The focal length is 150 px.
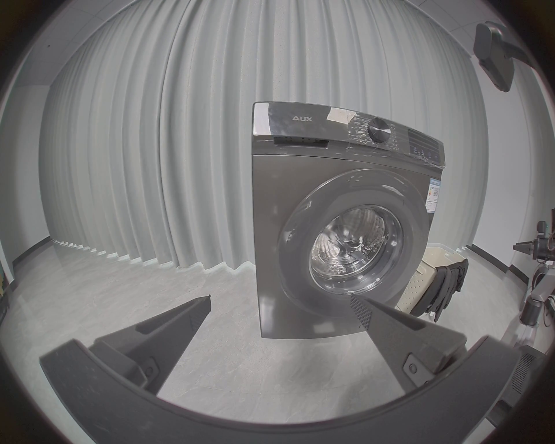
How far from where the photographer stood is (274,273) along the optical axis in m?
0.416

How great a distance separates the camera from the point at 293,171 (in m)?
0.325

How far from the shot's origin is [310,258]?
0.392 meters

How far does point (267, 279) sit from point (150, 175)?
98.7 centimetres

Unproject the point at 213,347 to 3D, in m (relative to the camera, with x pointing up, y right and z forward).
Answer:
(-0.540, -0.271, 0.497)

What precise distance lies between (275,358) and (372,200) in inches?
26.26

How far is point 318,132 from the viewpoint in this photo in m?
0.285

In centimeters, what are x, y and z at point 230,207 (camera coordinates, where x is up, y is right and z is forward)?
(8.9, -27.7, 87.7)

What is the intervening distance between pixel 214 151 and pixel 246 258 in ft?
2.410

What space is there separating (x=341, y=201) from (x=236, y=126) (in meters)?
0.748

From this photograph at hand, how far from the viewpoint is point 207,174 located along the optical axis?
2.738ft

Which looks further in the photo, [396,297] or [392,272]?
[396,297]

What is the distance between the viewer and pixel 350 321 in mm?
510

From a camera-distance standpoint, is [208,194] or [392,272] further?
[208,194]

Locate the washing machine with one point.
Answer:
(341,219)

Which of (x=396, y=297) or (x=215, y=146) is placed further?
(x=215, y=146)

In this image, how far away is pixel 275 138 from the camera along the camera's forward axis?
295mm

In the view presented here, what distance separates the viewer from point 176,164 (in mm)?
783
